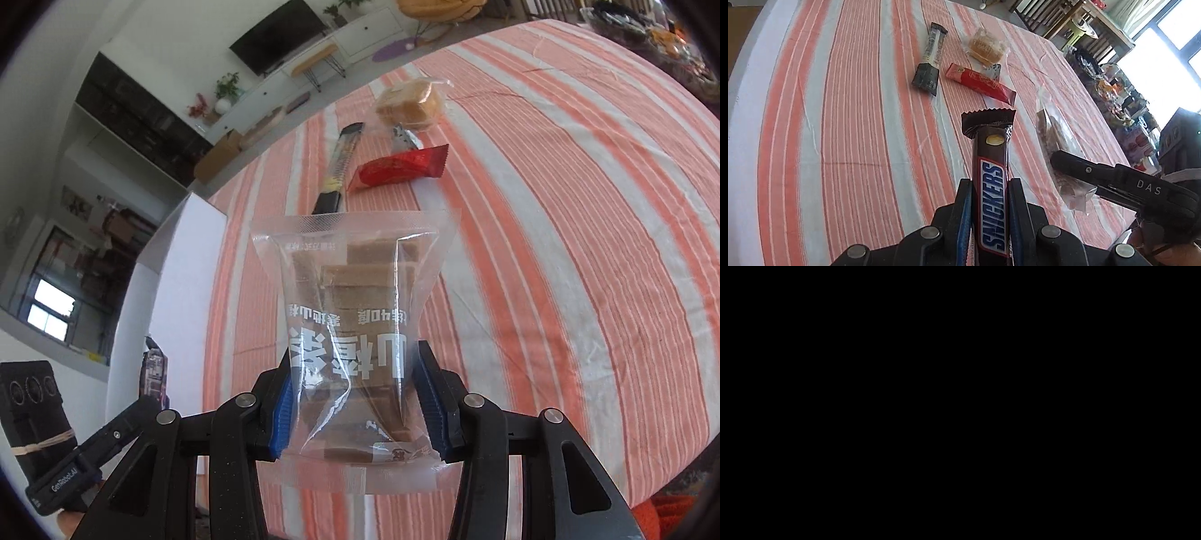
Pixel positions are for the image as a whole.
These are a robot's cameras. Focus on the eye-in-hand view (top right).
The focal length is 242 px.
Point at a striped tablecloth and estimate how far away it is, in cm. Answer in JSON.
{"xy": [848, 129], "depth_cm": 26.5}
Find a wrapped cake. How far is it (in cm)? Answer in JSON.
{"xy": [988, 45], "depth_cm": 48.6}
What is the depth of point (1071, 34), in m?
2.106
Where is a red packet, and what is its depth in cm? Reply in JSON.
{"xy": [980, 82], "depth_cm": 43.1}
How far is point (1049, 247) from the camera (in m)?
0.071
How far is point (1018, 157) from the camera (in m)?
0.414
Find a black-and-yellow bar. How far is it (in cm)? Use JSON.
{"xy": [931, 61], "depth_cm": 40.9}
